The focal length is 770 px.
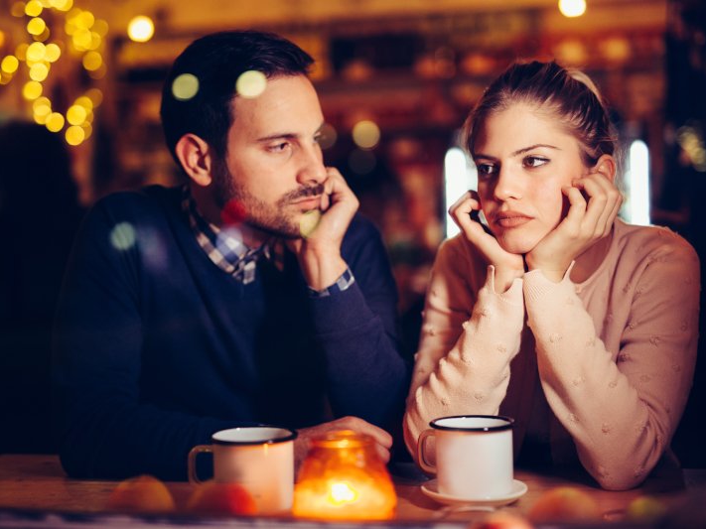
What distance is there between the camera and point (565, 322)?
1.24 meters

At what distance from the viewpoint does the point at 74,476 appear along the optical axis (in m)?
1.32

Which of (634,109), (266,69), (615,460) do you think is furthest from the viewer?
(634,109)

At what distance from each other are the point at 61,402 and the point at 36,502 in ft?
0.98

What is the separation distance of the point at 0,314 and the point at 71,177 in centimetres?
62

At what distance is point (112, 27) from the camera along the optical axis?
599cm

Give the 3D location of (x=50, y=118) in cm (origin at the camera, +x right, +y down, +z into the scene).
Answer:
(-207, -100, 525)

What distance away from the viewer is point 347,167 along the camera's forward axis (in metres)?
5.60

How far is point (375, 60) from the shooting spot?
18.6 feet

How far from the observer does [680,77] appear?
3.12 meters

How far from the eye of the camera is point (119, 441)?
133 centimetres

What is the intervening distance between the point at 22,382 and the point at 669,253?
1776 millimetres

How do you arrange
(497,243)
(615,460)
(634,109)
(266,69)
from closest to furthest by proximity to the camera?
1. (615,460)
2. (497,243)
3. (266,69)
4. (634,109)

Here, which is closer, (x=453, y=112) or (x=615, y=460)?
(x=615, y=460)

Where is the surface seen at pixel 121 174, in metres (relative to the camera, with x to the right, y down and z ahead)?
(-1.76, -0.69, 5.84)

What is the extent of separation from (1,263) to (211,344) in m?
1.85

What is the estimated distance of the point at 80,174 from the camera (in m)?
5.45

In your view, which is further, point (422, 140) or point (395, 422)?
point (422, 140)

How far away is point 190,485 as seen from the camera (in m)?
1.20

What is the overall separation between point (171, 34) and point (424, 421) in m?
5.30

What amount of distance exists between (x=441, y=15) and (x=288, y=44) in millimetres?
4281

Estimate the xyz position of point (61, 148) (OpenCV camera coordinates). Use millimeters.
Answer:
(-1224, -487, 3218)
